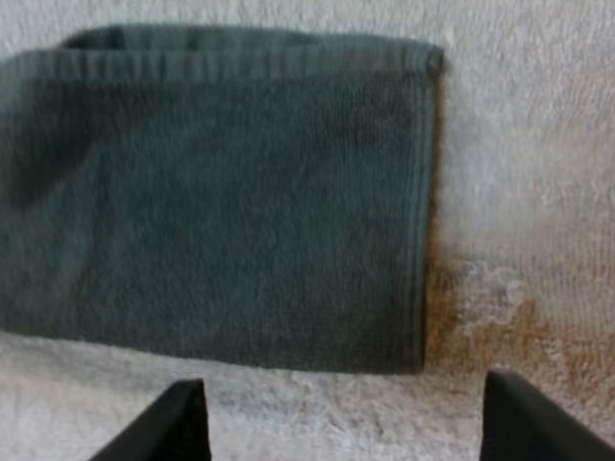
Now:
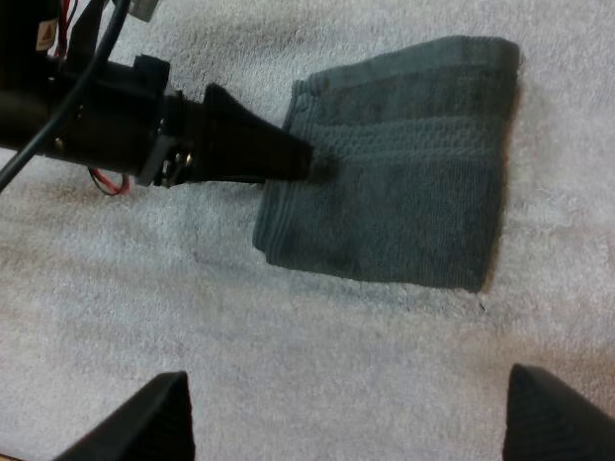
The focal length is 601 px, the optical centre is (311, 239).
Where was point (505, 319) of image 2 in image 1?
[414, 452]
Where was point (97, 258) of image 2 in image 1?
out of view
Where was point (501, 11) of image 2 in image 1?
out of view
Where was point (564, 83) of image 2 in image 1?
[505, 90]
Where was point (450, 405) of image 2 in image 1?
out of view
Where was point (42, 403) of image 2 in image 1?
out of view
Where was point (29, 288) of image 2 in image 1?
out of view
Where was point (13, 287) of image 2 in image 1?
out of view
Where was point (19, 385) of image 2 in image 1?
out of view
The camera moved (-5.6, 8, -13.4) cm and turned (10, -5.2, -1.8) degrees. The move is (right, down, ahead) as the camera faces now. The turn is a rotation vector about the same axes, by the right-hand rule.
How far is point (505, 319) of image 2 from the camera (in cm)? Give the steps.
In image 1: (414, 452)
Lens distortion: small
Corrected for the turn = (414, 452) rotated by (-10, 5.2, 1.8) degrees = (473, 590)
Parallax in y = 590 - 319 = 271 px
Pixels from centre = 590 - 239 = 351 px
Depth = (focal length · move down - pixels from centre · move ahead) / parallax = (601 · 8 - 351 · (-13.4)) / 271 = (4808 - (-4703.4)) / 271 = 9511.4 / 271 = 35.1 cm
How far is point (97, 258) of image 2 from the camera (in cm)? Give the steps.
In image 1: out of view, so can't triangulate
Depth ≈ 46.8 cm
